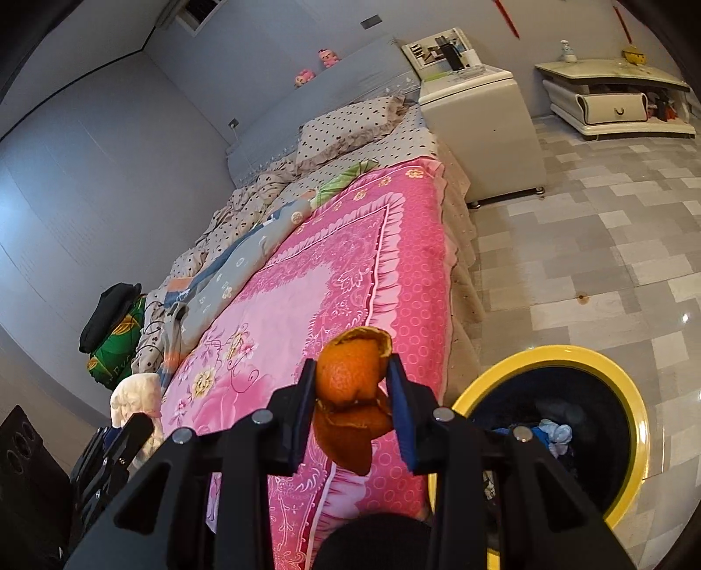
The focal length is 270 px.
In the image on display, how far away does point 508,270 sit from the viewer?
89.7 cm

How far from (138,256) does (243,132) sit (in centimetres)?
158.0

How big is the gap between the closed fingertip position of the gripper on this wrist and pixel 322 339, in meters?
0.32

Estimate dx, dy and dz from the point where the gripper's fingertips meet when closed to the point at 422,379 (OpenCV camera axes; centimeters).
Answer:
(9.3, 6.8, 20.3)

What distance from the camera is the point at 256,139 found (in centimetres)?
212.1

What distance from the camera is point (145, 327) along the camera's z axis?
1122 mm

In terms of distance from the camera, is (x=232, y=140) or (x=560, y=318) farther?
(x=232, y=140)

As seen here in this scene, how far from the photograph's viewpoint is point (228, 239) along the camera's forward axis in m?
1.46

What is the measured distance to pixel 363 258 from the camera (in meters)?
0.52

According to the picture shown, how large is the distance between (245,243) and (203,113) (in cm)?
240.1

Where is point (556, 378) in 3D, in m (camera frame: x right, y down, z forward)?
(0.267, 0.102, 0.262)

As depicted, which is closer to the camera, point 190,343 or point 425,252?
point 425,252

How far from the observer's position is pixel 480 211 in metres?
1.17

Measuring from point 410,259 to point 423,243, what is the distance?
48 mm

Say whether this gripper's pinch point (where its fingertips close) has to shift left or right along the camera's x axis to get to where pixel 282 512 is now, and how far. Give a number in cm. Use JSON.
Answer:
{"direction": "left", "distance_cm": 8.4}

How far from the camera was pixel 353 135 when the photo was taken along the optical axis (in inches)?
55.68

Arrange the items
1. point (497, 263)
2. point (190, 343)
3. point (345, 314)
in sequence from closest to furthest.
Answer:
point (345, 314) < point (190, 343) < point (497, 263)

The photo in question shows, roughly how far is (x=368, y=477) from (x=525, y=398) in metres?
0.24

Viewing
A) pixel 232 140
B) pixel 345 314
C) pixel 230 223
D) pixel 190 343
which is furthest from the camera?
pixel 232 140

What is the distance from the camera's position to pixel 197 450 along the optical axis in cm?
6.2

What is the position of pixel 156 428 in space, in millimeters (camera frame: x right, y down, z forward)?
(-136, 91, 136)

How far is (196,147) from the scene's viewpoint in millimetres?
2104

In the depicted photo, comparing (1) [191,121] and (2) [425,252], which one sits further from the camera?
(1) [191,121]

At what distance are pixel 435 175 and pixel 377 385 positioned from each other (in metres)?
0.75

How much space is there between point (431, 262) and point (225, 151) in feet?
9.56

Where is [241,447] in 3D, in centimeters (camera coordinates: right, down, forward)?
(-3.0, 4.1, 6.2)

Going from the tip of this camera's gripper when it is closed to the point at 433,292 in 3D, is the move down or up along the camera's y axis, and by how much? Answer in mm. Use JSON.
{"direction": "up", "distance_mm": 47}
